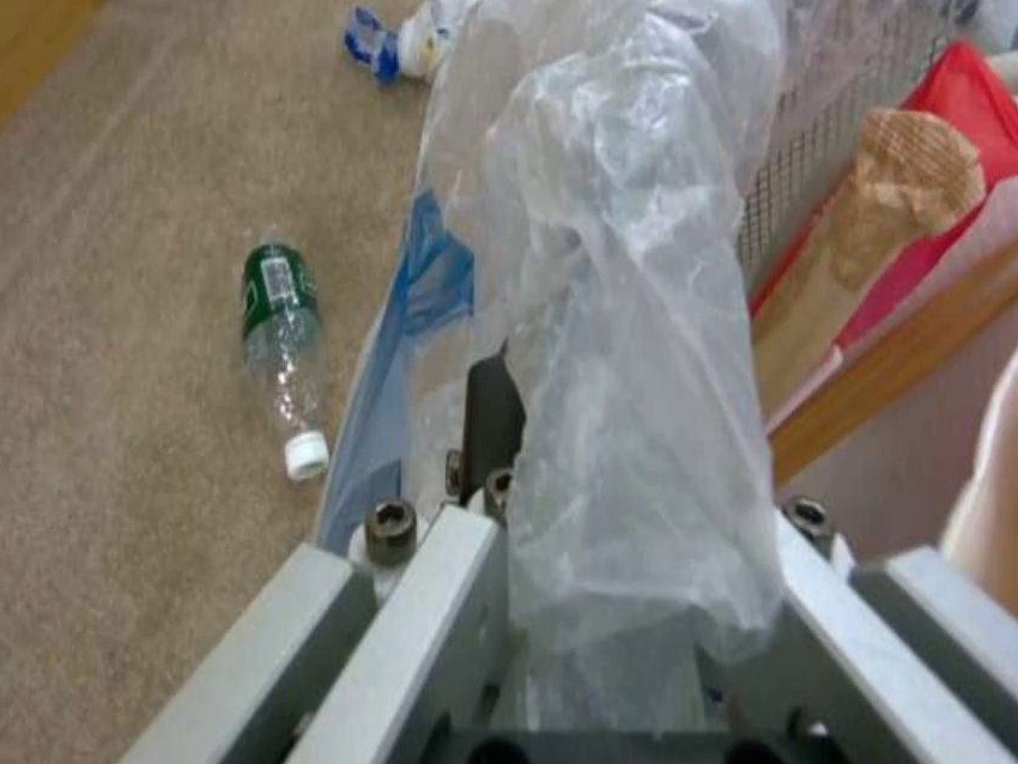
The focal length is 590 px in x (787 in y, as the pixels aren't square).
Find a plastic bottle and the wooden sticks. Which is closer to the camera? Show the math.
Plastic bottle: at (279, 358), depth: about 43.4 cm
Wooden sticks: at (910, 352), depth: about 13.9 cm
Comparison: 13.9 < 43.4
Closer: wooden sticks
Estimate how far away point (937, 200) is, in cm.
10.7
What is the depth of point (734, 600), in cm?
7.7
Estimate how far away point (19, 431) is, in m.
0.457
